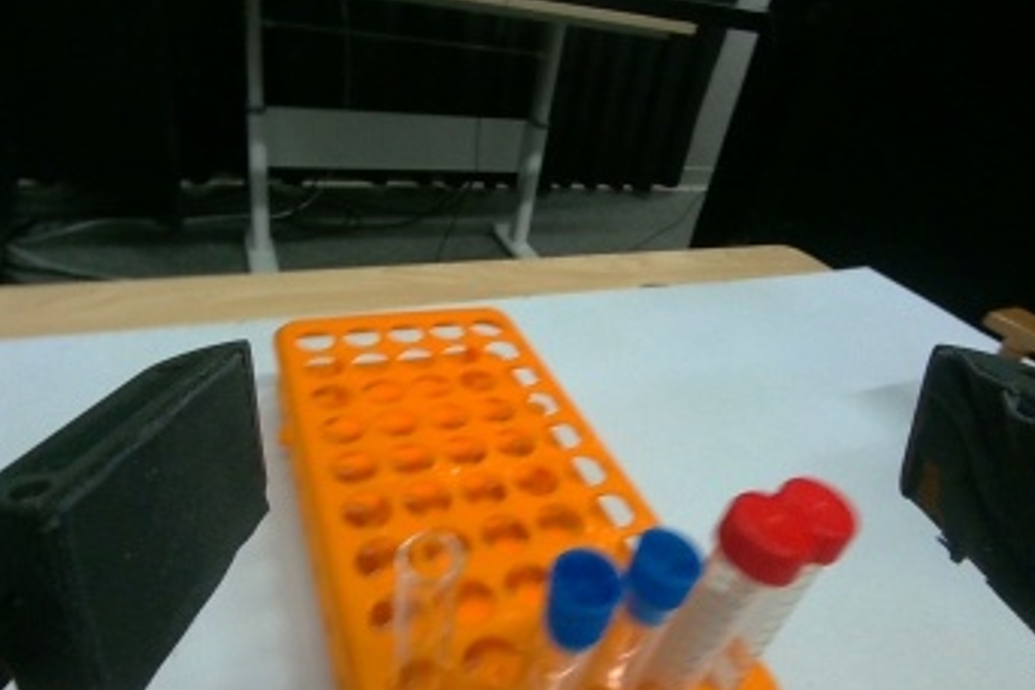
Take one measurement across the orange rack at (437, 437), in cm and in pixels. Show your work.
Physical size: about 12.8 cm
Opposite edges: (304, 519), (636, 493)
Size in pixels = sqrt((636 - 304)^2 + (519 - 493)^2) = 333 px
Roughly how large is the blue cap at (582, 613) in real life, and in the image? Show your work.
Physical size: about 2.1 cm
Opposite edges: (579, 650), (589, 548)
Size in pixels = sqrt((589 - 579)^2 + (650 - 548)^2) = 102 px
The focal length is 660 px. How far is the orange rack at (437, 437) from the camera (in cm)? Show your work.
Depth = focal length * physical size / size in pixels = 660 * 12.8 / 333 = 25.4 cm
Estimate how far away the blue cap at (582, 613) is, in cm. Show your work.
Depth = focal length * physical size / size in pixels = 660 * 2.1 / 102 = 13.6 cm
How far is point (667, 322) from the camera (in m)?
0.498
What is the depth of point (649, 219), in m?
2.466
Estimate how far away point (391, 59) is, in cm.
187.6
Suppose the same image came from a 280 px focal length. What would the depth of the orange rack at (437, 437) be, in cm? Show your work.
Depth = focal length * physical size / size in pixels = 280 * 12.8 / 333 = 10.8 cm
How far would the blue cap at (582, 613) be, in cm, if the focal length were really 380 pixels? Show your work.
Depth = focal length * physical size / size in pixels = 380 * 2.1 / 102 = 7.8 cm
